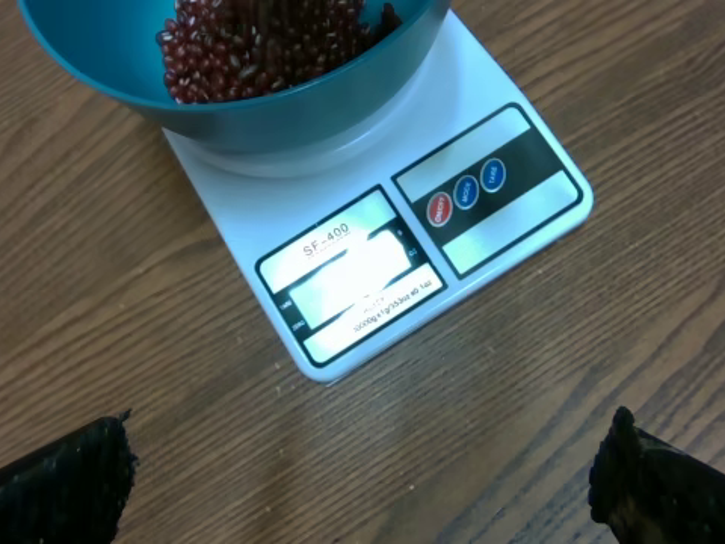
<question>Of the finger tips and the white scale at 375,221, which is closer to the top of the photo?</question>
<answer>the white scale at 375,221</answer>
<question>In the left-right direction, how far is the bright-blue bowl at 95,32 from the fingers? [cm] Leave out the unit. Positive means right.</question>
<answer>-11.2</answer>
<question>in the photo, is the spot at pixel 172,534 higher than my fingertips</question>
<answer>no</answer>
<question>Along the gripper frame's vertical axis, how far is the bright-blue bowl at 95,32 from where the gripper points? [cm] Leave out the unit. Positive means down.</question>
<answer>-7.3</answer>
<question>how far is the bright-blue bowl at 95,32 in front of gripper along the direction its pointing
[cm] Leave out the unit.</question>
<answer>14.8</answer>
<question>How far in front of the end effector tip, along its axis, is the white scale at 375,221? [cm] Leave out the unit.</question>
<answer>13.6</answer>
